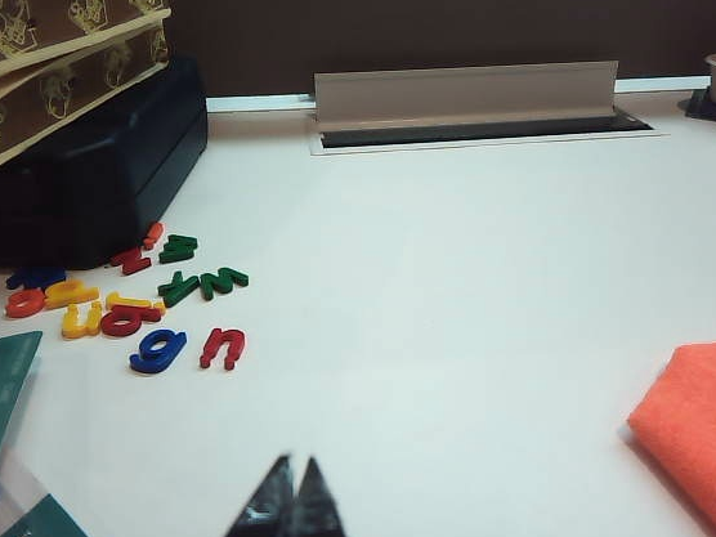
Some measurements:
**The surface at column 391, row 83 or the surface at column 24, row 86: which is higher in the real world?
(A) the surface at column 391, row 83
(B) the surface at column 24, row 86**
B

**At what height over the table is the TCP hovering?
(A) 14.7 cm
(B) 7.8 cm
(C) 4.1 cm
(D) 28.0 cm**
A

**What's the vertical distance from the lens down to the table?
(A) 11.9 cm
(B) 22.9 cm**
B

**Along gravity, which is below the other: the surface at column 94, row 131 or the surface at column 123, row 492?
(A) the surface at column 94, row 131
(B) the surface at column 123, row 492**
B

